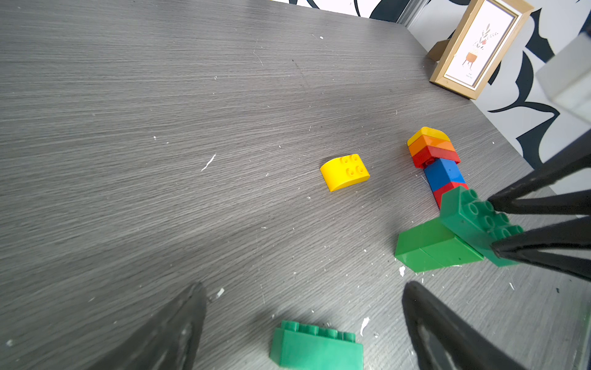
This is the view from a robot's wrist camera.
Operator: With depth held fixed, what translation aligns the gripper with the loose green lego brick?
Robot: Right: 0.01 m, down: 0.08 m
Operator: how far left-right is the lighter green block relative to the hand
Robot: Right: 0.12 m
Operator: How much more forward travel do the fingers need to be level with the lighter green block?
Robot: 0.09 m
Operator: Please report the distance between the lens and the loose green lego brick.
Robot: 0.14 m
